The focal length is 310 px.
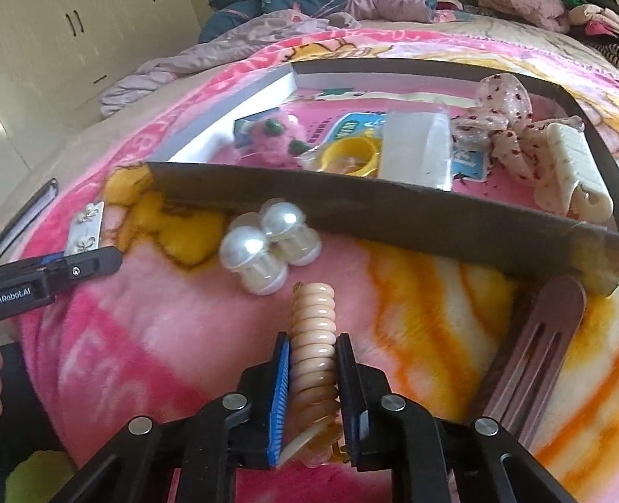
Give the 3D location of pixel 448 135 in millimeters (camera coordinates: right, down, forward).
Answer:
(81, -69, 159)

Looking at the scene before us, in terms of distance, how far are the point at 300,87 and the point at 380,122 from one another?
157mm

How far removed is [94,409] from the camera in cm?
13.0

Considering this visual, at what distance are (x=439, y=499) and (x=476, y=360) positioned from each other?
0.08 meters

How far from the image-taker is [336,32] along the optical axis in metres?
0.56

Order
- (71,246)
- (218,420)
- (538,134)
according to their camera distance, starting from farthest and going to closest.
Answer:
1. (71,246)
2. (538,134)
3. (218,420)

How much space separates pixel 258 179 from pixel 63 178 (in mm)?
594

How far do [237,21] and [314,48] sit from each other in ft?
2.60

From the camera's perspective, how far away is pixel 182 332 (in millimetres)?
149

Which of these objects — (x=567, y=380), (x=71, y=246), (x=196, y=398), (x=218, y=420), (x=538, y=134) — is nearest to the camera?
(x=218, y=420)

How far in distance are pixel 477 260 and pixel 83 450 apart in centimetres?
24.0

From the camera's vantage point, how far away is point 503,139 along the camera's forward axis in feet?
0.51

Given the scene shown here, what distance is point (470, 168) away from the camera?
17.6 cm

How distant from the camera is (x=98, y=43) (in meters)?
1.45

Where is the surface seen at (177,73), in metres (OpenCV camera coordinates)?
(-0.441, -0.602, 0.842)

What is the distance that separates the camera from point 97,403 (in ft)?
0.43

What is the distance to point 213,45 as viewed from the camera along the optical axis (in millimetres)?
864

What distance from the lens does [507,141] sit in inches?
6.03

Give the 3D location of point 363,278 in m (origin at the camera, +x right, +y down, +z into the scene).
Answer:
(0.025, 0.013, 0.143)

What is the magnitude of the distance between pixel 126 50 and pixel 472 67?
254.1cm

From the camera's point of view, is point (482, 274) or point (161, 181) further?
point (161, 181)

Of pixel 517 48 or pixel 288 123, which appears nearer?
pixel 288 123
